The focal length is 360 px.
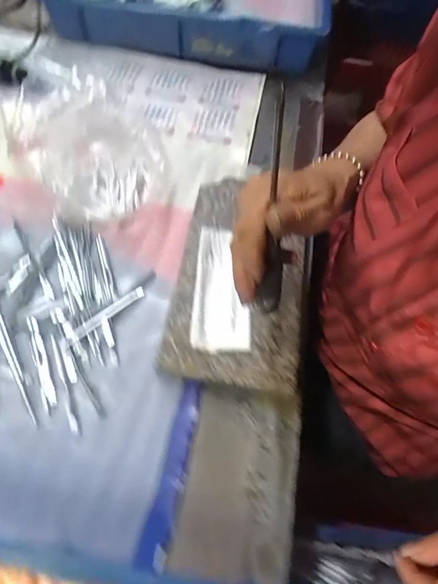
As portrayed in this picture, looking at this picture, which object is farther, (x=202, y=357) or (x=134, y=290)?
(x=134, y=290)

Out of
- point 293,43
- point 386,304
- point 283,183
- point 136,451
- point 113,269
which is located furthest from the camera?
point 293,43

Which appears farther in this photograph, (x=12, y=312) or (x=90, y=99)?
(x=90, y=99)

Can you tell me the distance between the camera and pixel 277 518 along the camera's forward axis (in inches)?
12.42

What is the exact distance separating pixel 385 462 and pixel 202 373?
274 mm

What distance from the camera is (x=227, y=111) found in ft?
1.714

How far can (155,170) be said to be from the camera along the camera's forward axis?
17.97 inches

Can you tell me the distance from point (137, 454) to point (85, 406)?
0.067m

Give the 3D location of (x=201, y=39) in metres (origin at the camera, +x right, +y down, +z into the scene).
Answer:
(-0.027, -0.385, 0.543)

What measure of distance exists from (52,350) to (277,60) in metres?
0.513

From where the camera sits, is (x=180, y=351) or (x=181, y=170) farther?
(x=181, y=170)

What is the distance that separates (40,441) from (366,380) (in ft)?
1.119

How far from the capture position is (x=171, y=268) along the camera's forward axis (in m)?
0.413

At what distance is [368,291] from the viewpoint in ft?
0.962

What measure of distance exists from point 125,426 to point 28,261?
0.706 ft

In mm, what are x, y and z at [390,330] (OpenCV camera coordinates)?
(132, 29, 274)

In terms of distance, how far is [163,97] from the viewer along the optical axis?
535 mm

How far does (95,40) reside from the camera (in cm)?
54.3

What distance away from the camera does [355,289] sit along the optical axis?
317 millimetres

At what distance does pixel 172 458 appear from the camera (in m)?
0.328

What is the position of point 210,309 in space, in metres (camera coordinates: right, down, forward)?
(-0.009, 0.018, 0.357)

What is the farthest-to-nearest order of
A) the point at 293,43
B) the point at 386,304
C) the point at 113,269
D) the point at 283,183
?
the point at 293,43 > the point at 113,269 > the point at 386,304 > the point at 283,183

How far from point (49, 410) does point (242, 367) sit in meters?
0.188
